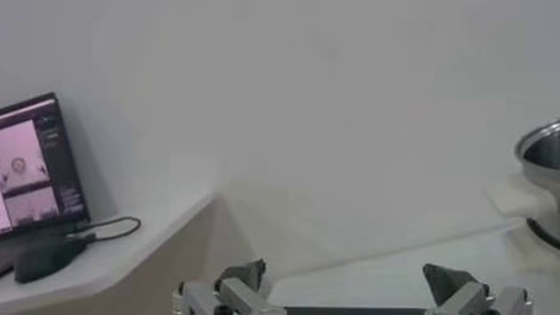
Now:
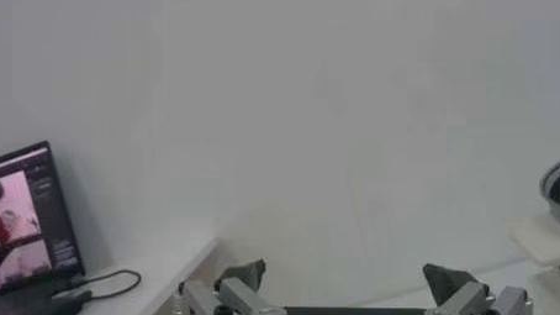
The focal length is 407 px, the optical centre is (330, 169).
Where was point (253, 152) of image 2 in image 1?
[251, 111]
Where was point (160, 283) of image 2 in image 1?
[159, 228]
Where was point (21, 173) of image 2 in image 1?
[30, 123]
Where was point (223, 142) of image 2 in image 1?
[223, 100]
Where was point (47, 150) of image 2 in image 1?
[54, 101]
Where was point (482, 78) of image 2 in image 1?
[477, 46]
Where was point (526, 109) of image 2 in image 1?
[518, 78]
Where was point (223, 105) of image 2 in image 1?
[224, 63]
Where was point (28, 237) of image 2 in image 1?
[38, 184]
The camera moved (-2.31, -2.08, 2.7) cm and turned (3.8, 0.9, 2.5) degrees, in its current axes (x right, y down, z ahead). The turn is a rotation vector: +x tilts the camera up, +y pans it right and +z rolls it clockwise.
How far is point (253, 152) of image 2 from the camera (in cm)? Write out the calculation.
In image 1: (251, 111)
Lens distortion: small
With the camera's turn undone = (251, 111) rotated by (-3.8, -0.9, -2.5) degrees = (243, 142)
Parallax in x = 243 - 253 = -10 px
Pixels from centre = 243 - 330 = -87 px
Depth = (focal length * move right - pixels from centre * move ahead) / parallax = (407 * (-2.31) - (-87) * 2.7) / (-10) = (-940.17 - (-234.9)) / (-10) = -705.27 / (-10) = 70.5 cm
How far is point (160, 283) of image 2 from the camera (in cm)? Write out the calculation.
In image 1: (159, 228)
Lens distortion: small
With the camera's turn undone = (159, 228) rotated by (-3.8, -0.9, -2.5) degrees = (153, 264)
Parallax in y = 264 - 283 = -19 px
Pixels from centre = 264 - 169 = 95 px
Depth = (focal length * move down - pixels from centre * move ahead) / parallax = (407 * (-2.08) - 95 * 2.7) / (-19) = (-846.56 - 256.5) / (-19) = -1103.06 / (-19) = 58.1 cm
